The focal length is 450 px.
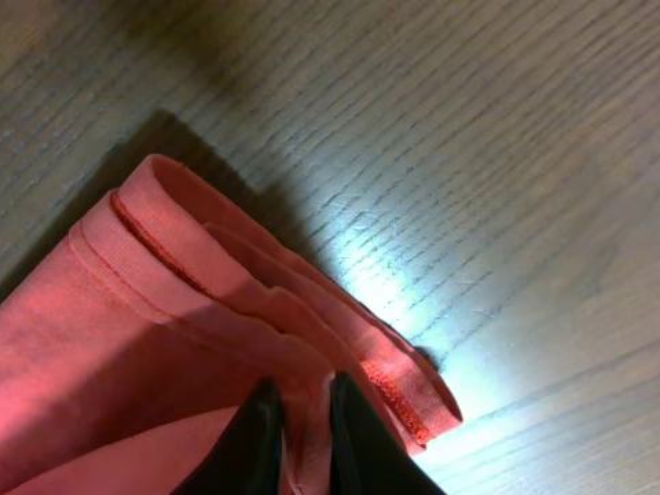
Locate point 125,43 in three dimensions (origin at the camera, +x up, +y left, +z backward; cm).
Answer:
(5.0, 5.1, -10.6)

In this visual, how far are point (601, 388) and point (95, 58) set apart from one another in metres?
0.239

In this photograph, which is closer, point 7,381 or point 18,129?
point 18,129

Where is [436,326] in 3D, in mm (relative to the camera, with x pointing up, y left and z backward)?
(-30, -40, -173)

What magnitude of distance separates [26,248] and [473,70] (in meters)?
0.140

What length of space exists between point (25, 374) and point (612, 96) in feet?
0.660

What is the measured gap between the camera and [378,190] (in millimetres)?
140

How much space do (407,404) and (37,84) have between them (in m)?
0.160

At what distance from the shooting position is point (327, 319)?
6.06 inches

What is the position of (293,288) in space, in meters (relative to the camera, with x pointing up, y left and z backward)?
(-0.013, 0.012, -0.143)

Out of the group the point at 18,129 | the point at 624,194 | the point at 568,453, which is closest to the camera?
the point at 18,129

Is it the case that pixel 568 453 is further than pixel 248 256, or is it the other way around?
pixel 568 453

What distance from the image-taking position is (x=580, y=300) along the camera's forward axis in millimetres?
180

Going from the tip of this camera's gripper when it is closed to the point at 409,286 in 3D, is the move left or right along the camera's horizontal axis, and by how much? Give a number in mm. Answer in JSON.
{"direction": "right", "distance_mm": 34}

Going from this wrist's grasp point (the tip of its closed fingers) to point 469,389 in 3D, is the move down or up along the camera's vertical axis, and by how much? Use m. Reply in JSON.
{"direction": "down", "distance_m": 0.027}

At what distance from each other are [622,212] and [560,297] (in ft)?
0.124

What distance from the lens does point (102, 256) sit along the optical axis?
11.7 centimetres

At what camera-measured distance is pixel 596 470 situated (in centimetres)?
25.0

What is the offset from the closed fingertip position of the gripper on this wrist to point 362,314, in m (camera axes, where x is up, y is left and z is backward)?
(0.011, -0.017, -0.066)

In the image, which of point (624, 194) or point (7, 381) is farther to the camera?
point (624, 194)

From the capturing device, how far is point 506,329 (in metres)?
0.181

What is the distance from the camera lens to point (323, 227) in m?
0.143

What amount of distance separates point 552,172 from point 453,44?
0.055 metres

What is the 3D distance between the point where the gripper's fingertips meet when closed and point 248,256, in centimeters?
5.3

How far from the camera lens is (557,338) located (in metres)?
0.189

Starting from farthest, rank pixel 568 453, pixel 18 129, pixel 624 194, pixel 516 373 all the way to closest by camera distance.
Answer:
pixel 568 453
pixel 516 373
pixel 624 194
pixel 18 129

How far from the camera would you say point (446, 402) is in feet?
0.574
